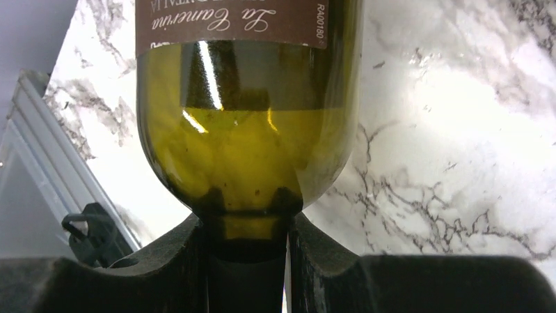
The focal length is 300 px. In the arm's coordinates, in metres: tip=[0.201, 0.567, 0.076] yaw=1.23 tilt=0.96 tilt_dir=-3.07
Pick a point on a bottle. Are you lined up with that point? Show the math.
Bottle: at (247, 89)
Going straight down, the gripper lands at: (297, 193)
Error right in the image ≈ 0.034 m, after correcting for the viewing angle (in raw pixels, the point is left of the landing spot)
Error up in the image ≈ 0.042 m
Image right, in the arm's axes = (cos(yaw), sin(yaw)) = (cos(1.23), sin(1.23)) = (0.334, 0.942)
Image up, in the arm's axes = (-sin(yaw), cos(yaw)) = (-0.942, 0.334)
Move = error right × image right + error up × image up = 0.034 × (0.334, 0.942) + 0.042 × (-0.942, 0.334) = (-0.028, 0.046) m
Goal = tip + move = (0.201, 0.567) + (-0.028, 0.046) = (0.173, 0.613) m
Distance to move = √((-0.028)² + 0.046²) = 0.054 m
Lined up (within 0.02 m)? 0.054 ≥ 0.02, so no
